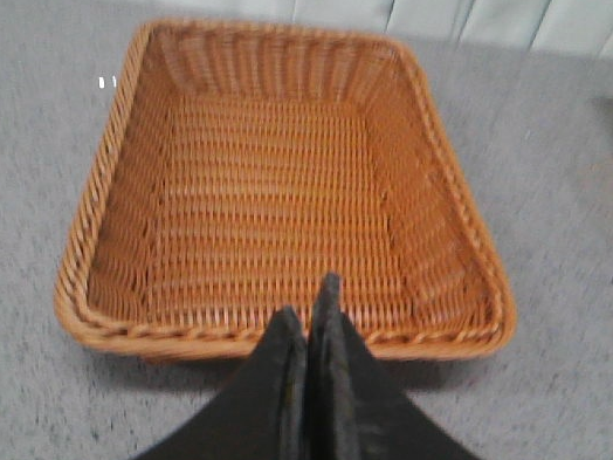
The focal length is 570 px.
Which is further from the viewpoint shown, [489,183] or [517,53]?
[517,53]

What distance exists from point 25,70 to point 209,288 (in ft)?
1.024

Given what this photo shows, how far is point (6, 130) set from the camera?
1.527 ft

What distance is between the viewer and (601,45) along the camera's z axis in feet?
2.360

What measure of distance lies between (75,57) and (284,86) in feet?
0.671

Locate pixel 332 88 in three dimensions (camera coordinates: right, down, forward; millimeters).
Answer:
(25, -133, 535)

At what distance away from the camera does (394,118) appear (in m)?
0.479

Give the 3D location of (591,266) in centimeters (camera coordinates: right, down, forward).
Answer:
(22.2, 2.8, 44.8)

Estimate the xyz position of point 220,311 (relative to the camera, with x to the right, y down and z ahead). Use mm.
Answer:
(-53, 50, 355)

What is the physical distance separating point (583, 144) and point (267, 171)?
1.083 feet

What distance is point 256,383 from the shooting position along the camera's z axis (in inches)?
3.40

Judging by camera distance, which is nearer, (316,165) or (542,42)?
(316,165)

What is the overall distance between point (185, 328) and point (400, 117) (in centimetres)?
27.5

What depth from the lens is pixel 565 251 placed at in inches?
17.94

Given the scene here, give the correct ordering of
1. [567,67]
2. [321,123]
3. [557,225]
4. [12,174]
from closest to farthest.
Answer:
1. [12,174]
2. [557,225]
3. [321,123]
4. [567,67]

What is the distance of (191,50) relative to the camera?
0.504 meters

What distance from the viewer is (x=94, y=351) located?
13.36 inches

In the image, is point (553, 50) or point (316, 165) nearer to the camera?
point (316, 165)

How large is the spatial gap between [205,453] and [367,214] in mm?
372

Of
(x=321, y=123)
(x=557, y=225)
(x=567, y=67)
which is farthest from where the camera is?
(x=567, y=67)

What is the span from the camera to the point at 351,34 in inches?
20.32

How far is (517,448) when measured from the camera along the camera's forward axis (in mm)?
332

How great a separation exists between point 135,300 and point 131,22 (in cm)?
38.8
